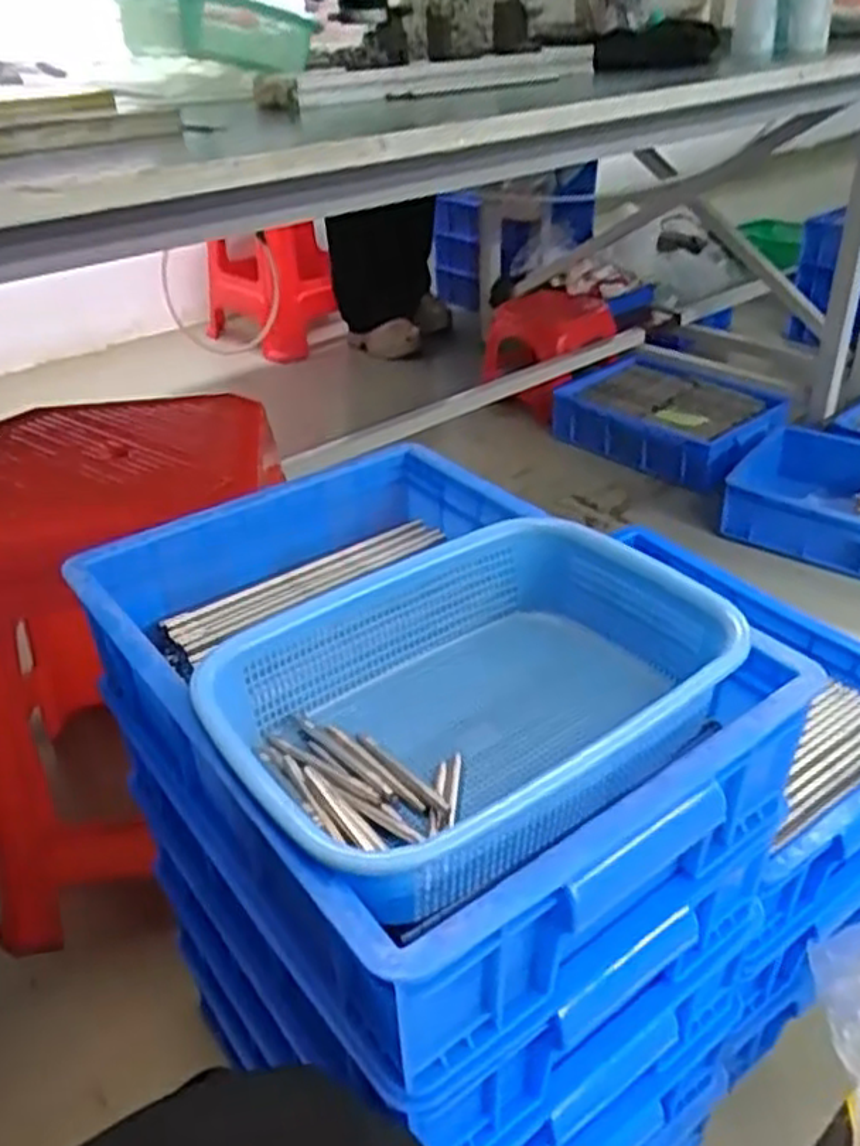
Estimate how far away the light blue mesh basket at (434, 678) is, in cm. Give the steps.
Edge pixels: (276, 826), (667, 567)
True size ≈ 27.4 cm
Apparent size = √((667 - 276)² + (826 - 567)²) = 469 px
Focal length ≈ 900 px
Depth = focal length · true size / apparent size = 900 · 27.4 / 469 = 52.6 cm
